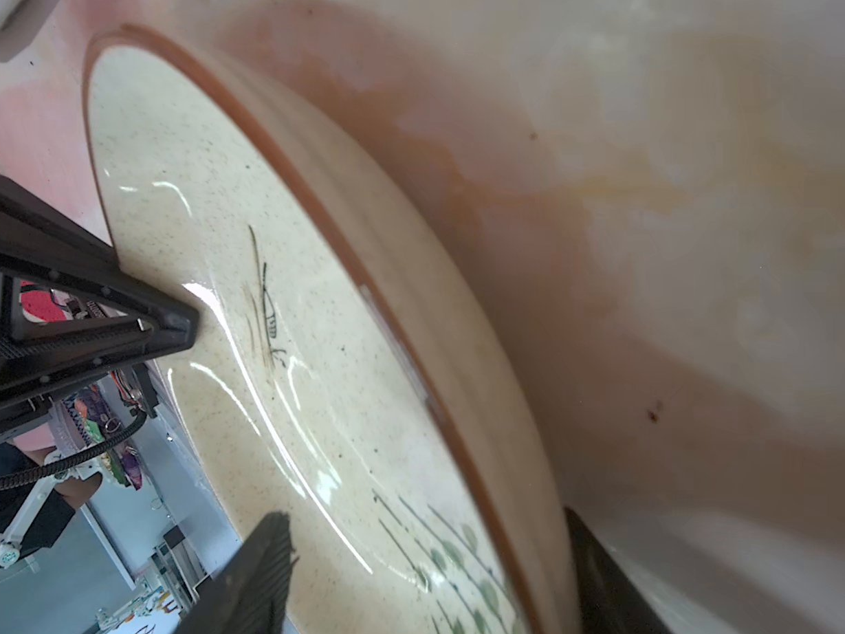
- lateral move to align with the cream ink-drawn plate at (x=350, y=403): 0.017 meters left
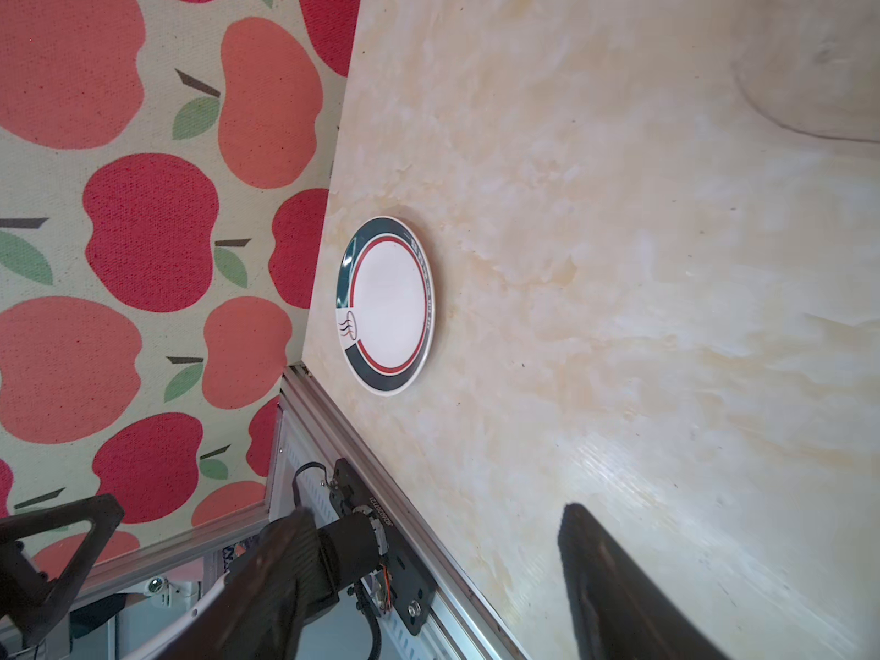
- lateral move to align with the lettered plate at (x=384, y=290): 0.054 meters left
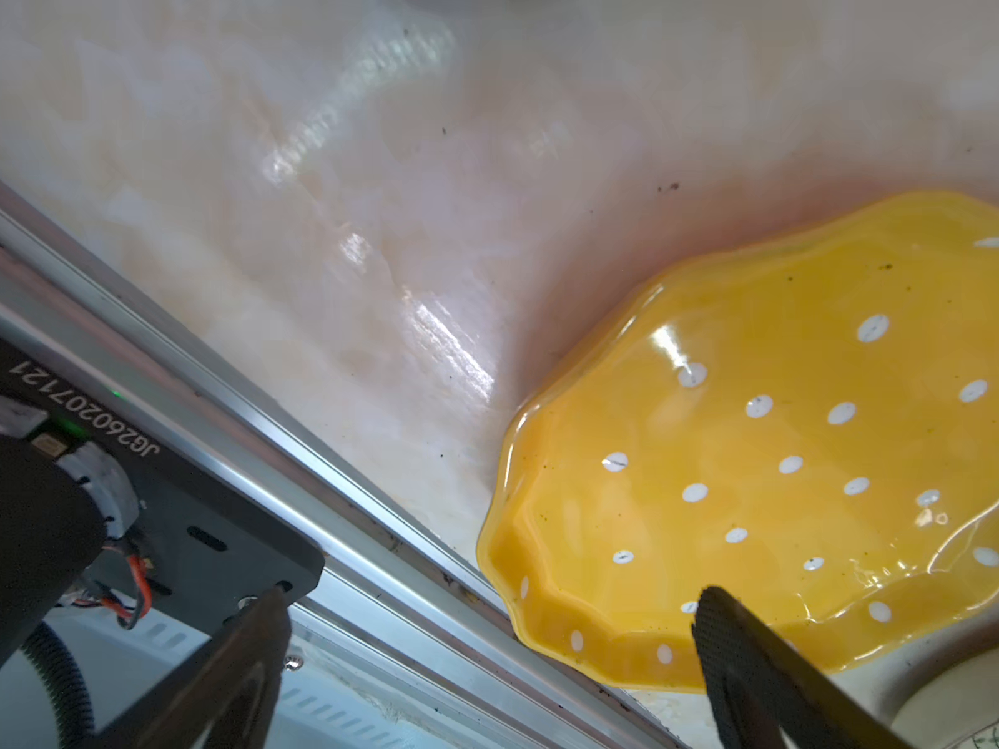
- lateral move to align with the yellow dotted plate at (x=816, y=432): 0.108 meters right
